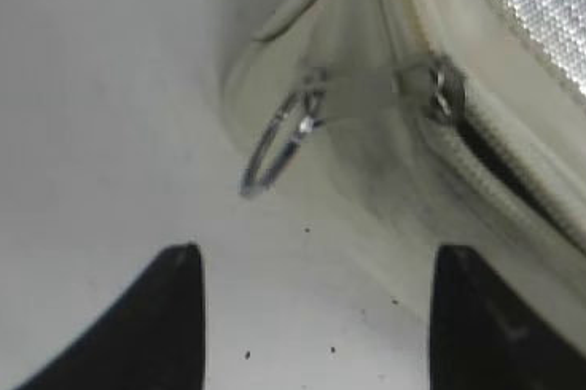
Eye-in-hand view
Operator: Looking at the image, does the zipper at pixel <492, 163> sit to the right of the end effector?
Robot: yes
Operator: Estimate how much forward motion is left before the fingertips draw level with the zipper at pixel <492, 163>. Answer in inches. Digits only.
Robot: 1
